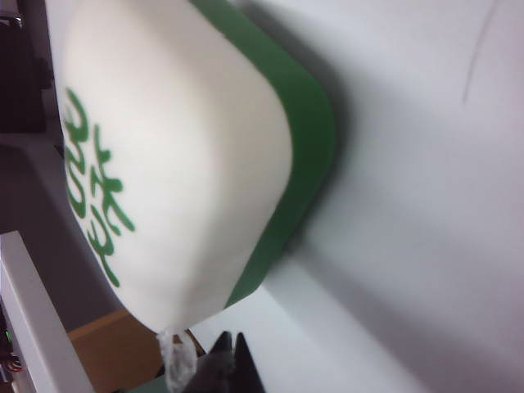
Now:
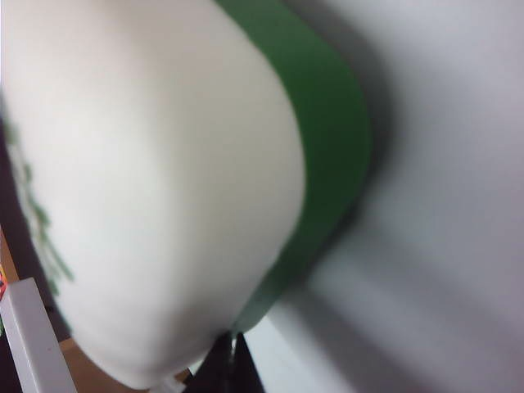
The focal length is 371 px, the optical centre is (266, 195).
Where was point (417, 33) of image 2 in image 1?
out of view
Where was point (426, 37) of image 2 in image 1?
out of view
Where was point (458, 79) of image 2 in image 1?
out of view
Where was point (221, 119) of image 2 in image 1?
out of view
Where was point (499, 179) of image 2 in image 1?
[291, 13]
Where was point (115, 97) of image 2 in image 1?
out of view
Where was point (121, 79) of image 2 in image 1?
out of view
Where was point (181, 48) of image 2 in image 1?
out of view
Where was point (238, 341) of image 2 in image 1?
on the gripper
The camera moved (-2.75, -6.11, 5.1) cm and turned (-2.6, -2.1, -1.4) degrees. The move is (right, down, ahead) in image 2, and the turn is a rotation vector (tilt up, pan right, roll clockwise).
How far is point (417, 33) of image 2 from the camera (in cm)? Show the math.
In image 1: out of view, so can't triangulate
Depth by eye ≈ 7.2 cm
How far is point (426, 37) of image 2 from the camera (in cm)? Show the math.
In image 1: out of view, so can't triangulate
Depth by eye ≈ 7.1 cm
